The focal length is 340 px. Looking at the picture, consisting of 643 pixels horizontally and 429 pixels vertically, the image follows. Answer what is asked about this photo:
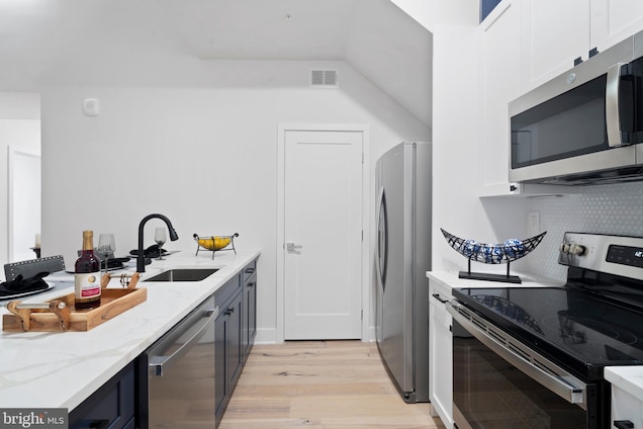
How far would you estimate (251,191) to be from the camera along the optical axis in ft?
10.9

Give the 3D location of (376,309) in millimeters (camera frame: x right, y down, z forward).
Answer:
(521, 893, 3235)

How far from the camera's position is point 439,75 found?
2.18 meters

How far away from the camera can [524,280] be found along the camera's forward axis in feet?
6.14

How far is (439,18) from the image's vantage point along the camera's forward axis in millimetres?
2207

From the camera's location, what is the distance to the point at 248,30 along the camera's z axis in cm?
294

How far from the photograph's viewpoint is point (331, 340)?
3332 mm

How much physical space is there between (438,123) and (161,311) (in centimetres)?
187

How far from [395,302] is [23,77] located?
154 inches

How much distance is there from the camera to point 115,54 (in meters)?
3.24

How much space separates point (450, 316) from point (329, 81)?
8.14ft

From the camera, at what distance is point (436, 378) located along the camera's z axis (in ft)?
6.56

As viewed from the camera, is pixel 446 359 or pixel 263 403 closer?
pixel 446 359

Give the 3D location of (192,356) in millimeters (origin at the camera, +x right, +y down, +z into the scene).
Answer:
(-522, 576, 1388)

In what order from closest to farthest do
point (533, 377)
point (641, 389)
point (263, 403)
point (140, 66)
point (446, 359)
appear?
point (641, 389), point (533, 377), point (446, 359), point (263, 403), point (140, 66)

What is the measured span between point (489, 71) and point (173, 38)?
276cm

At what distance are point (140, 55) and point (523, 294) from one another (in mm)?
3650

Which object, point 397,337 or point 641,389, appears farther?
point 397,337

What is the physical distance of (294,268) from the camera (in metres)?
3.34

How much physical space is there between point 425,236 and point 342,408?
1232 mm

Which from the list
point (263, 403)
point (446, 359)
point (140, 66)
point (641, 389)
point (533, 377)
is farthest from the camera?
point (140, 66)

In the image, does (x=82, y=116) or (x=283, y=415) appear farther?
(x=82, y=116)

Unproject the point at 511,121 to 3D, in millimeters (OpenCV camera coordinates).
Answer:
(931, -454, 1683)
